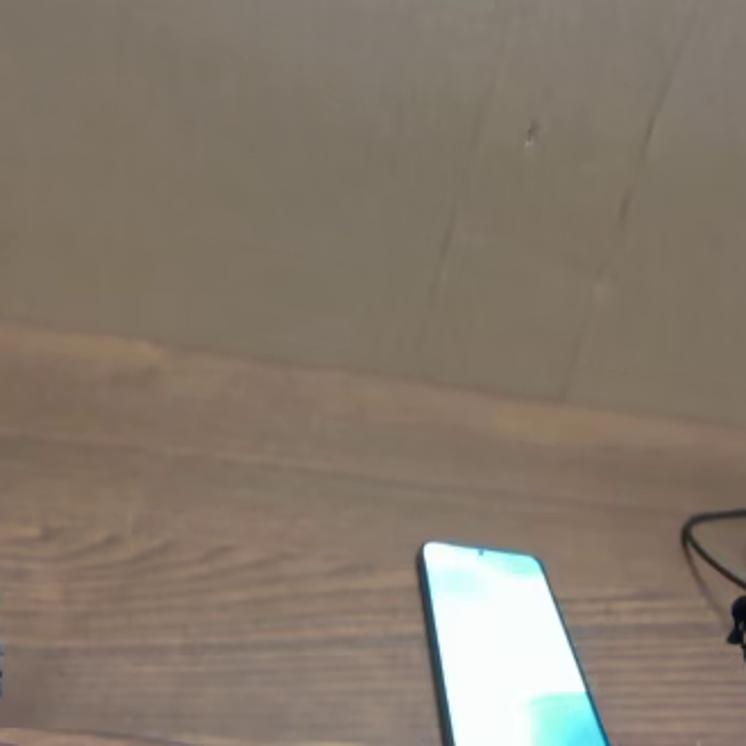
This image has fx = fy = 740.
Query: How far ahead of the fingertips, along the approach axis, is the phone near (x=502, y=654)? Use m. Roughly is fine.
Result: Roughly 0.19m ahead of the tips.
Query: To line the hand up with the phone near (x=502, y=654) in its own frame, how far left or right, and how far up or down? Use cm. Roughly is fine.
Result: Go 8cm to the right and 23cm down.
